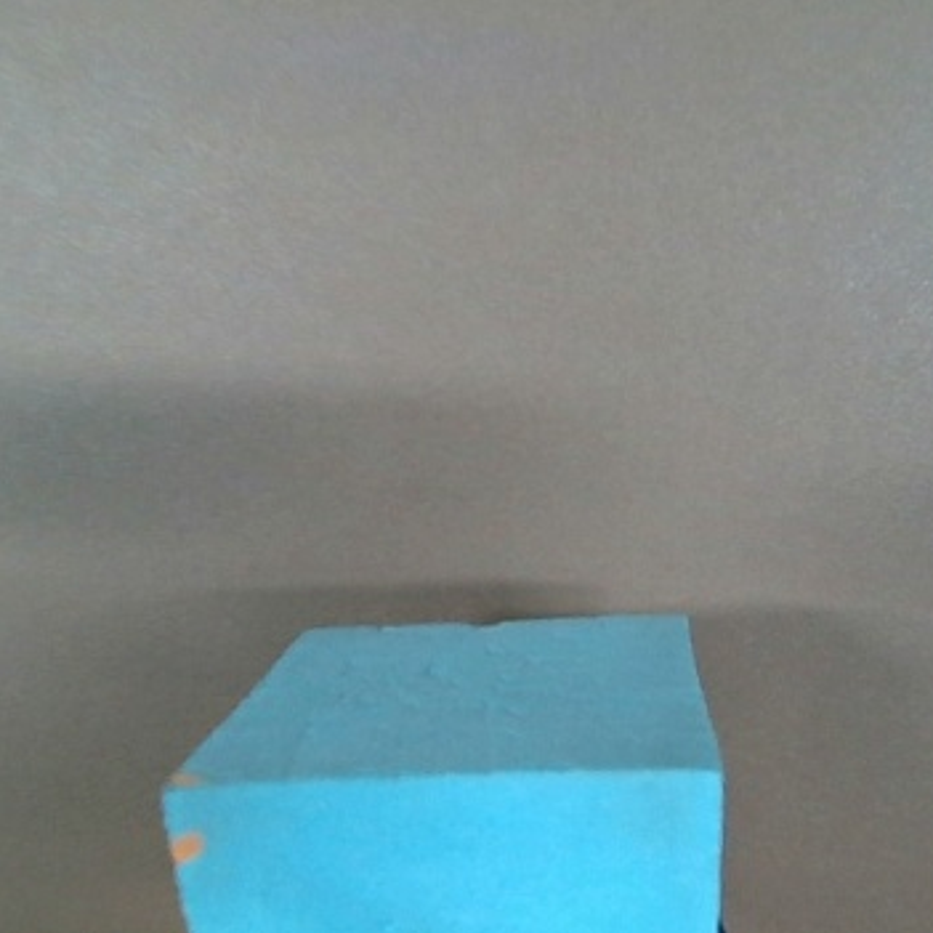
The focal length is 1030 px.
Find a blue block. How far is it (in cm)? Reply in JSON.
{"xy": [445, 833], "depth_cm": 11.4}
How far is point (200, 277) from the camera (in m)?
0.208
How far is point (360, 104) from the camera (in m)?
0.199
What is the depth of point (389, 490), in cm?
21.3
